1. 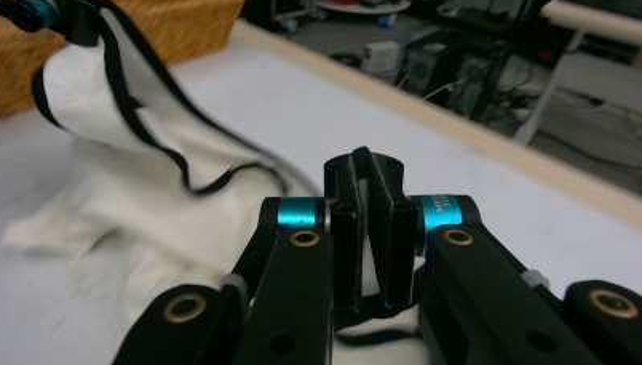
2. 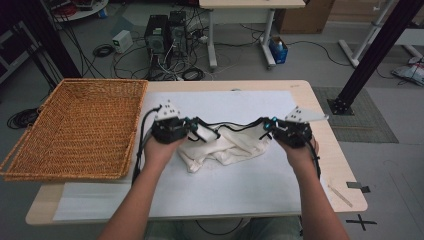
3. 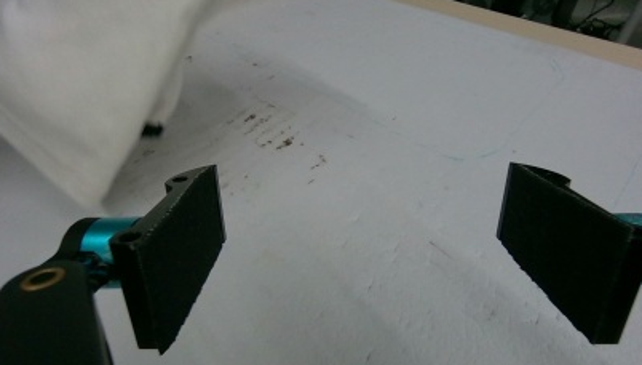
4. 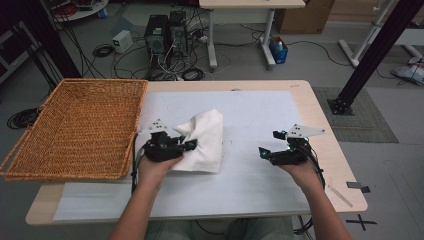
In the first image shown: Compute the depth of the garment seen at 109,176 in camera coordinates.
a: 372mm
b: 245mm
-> b
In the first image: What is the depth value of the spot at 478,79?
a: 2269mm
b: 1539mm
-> b
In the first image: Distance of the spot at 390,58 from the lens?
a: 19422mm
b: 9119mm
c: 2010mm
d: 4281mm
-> c
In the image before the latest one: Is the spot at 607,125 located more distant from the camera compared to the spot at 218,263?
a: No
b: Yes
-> b
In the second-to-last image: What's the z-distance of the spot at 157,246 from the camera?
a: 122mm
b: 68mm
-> b
